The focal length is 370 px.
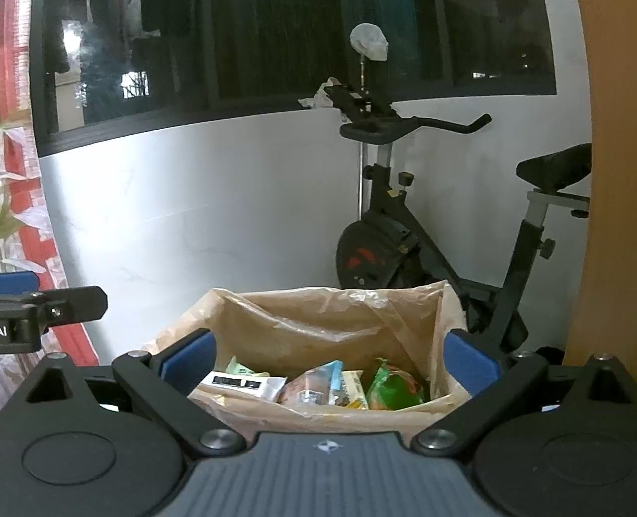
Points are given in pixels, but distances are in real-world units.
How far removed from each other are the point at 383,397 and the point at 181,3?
155.2 centimetres

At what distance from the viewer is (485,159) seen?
1.147m

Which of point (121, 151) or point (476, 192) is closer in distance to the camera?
point (121, 151)

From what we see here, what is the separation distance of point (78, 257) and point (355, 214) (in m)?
1.165

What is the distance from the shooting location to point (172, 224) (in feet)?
4.070

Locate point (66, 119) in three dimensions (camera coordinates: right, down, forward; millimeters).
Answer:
(-911, -488, 1042)

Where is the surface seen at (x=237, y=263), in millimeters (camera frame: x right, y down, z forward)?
(-311, 19, 1411)

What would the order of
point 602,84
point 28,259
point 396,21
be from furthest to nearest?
point 396,21
point 28,259
point 602,84

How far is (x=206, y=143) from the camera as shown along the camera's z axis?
1.255 meters

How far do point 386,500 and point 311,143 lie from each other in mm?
1537

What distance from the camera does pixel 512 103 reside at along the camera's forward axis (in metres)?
0.992

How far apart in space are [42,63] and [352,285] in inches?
59.55

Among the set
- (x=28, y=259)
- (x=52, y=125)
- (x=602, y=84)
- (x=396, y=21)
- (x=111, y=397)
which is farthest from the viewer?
(x=396, y=21)

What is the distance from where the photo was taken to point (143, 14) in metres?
1.101

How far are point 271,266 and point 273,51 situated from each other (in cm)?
92.9

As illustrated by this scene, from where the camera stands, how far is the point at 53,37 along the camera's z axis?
0.928 metres

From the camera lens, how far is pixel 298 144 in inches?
57.64

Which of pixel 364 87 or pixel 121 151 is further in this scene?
pixel 364 87

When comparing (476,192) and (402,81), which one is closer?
(476,192)

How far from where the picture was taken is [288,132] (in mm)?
1431

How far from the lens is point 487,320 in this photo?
1.059 m

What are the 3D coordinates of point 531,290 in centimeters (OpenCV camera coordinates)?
(72.3, 11.6, 111.5)

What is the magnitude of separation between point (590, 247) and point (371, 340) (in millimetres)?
372
